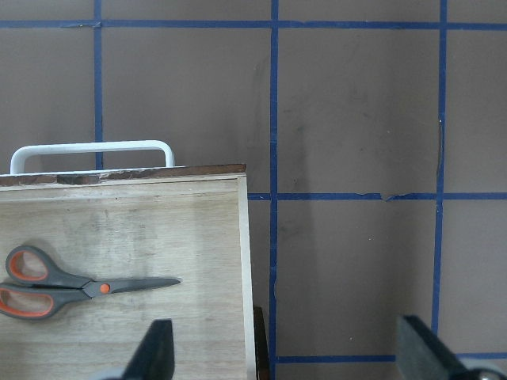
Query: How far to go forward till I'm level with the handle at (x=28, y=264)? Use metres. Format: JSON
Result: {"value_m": 0.231}
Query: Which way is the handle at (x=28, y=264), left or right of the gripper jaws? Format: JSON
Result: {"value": "left"}
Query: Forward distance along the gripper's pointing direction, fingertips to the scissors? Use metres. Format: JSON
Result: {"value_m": 0.225}
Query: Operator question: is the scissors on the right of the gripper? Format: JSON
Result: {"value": false}
